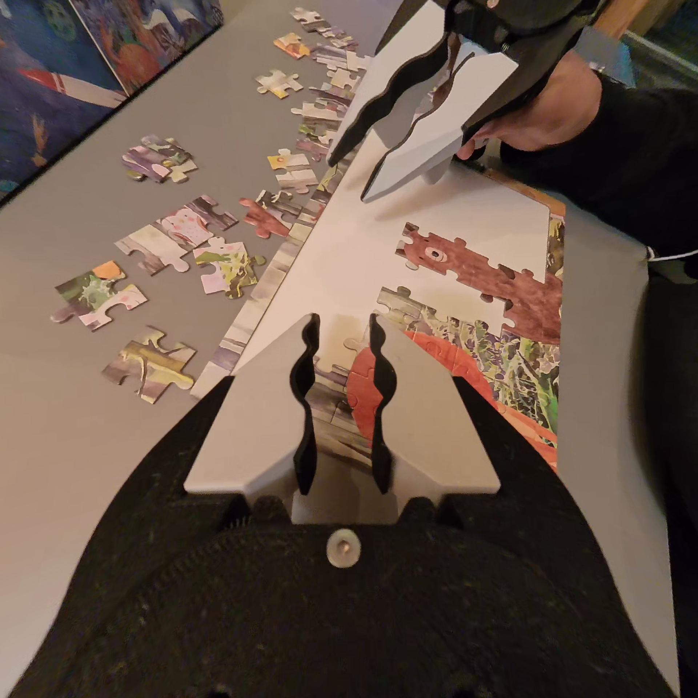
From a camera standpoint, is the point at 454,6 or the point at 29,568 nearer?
the point at 29,568

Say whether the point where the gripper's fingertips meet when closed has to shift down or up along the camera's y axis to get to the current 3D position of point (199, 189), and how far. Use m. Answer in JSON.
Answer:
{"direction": "up", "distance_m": 0.098}

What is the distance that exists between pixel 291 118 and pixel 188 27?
0.12 metres

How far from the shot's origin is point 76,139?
0.20 metres

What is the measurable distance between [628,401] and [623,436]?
29mm

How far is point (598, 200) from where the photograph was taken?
27.7cm

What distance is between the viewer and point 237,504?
6.1 centimetres

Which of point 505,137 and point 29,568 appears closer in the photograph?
point 29,568

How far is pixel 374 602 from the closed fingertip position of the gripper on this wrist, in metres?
0.12

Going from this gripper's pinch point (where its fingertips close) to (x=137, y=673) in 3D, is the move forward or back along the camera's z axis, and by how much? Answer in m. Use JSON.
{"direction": "back", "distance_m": 0.115}

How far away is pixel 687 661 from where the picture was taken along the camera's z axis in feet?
0.53

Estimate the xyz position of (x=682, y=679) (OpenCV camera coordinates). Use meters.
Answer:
(0.181, 0.180, 0.159)

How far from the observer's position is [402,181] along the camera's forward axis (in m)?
0.18

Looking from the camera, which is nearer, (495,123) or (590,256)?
(495,123)

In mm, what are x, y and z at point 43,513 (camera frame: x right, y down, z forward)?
(-131, 70, 125)

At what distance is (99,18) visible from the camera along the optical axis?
0.19 metres

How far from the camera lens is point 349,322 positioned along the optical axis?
0.19m

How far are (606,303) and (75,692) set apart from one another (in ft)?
1.12

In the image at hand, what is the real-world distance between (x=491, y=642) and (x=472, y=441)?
4.0 centimetres

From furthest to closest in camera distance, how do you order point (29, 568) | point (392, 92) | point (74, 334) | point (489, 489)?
point (392, 92) → point (74, 334) → point (29, 568) → point (489, 489)

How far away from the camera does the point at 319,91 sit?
0.909 ft

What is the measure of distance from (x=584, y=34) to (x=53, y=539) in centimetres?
83.8

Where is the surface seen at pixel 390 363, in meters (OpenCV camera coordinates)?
(0.014, 0.005, 0.101)

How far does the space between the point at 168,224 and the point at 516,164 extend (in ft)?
1.02

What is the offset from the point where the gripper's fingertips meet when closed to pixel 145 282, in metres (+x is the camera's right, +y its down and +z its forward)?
(-0.120, -0.025, 0.021)

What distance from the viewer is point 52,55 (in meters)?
0.18

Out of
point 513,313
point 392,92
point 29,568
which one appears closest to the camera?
point 29,568
